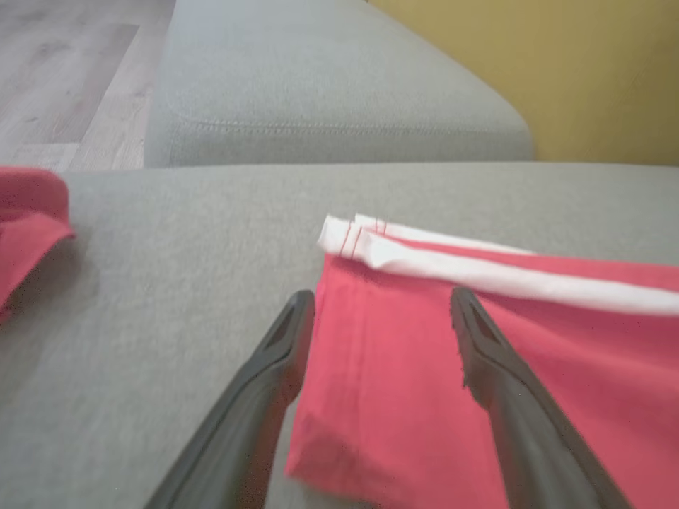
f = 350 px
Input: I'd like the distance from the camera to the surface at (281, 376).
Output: 77 millimeters.
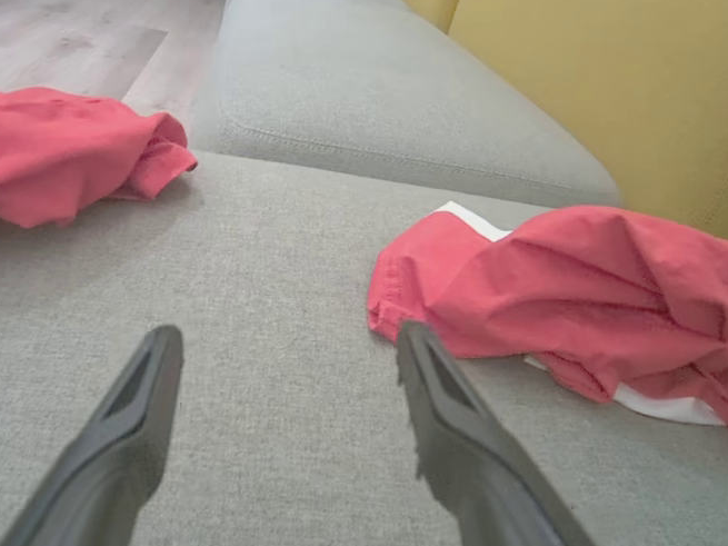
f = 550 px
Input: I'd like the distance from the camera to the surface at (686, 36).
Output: 761 millimeters.
